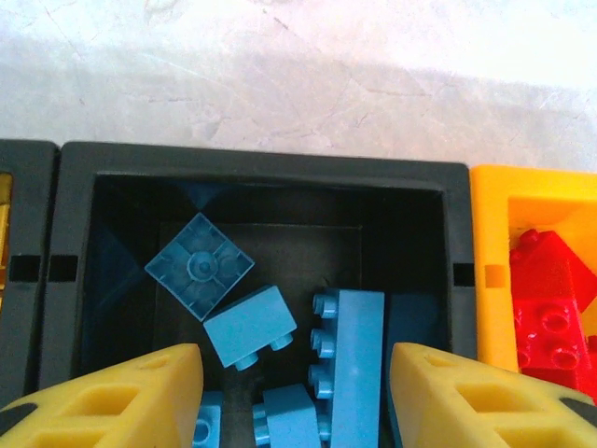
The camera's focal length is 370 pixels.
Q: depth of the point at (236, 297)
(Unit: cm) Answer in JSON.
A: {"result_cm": 17.0}
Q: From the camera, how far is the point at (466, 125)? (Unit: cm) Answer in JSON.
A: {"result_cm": 20.4}
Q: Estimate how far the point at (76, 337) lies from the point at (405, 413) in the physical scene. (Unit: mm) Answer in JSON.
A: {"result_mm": 82}
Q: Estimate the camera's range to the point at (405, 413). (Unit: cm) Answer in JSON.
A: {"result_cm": 8.3}
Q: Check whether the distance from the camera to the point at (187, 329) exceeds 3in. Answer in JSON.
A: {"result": true}
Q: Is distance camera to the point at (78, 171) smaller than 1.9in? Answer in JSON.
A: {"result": false}
